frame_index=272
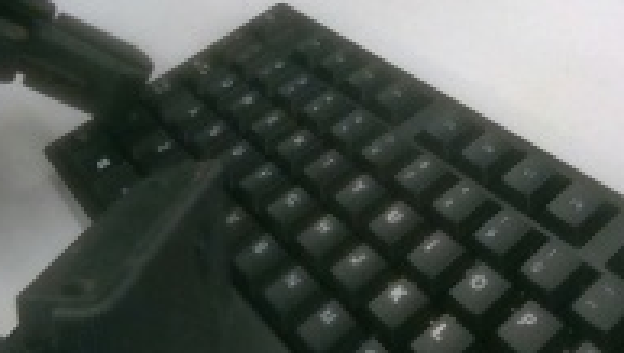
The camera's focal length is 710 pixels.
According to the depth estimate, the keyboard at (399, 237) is 0.216 meters from the camera.
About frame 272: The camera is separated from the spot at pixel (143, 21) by 0.402 meters.
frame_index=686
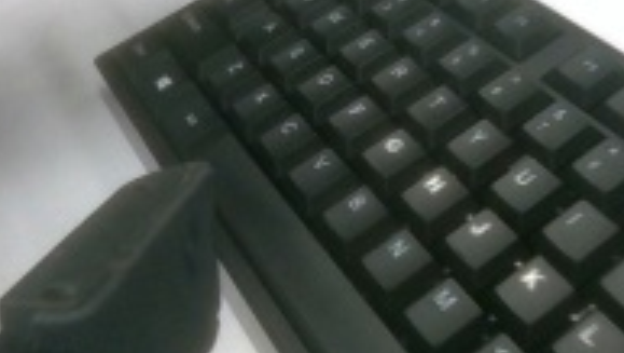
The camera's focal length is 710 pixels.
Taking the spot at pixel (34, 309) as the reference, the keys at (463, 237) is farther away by 0.100 meters.
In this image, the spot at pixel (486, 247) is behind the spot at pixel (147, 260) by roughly 0.086 meters.
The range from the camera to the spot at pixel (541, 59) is 0.203 meters.
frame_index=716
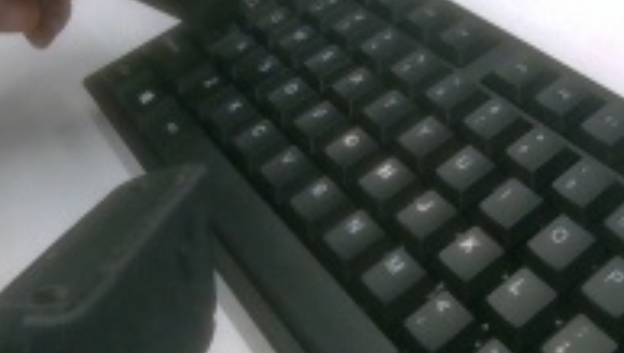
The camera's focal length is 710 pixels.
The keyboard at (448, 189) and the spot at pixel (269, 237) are 0.054 meters apart.
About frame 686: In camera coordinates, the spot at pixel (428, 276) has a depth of 0.168 meters.
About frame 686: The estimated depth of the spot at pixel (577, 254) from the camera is 0.157 meters.
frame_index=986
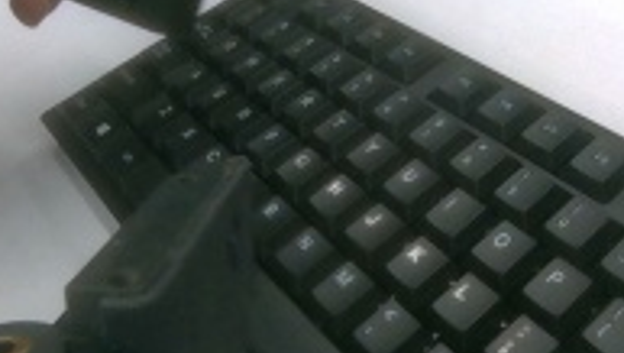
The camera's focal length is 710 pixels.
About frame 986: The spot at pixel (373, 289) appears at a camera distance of 0.190 meters.
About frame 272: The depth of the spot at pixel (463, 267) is 0.203 meters.
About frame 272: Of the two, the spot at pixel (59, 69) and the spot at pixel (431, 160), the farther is the spot at pixel (59, 69).
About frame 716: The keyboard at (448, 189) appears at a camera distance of 0.201 meters.
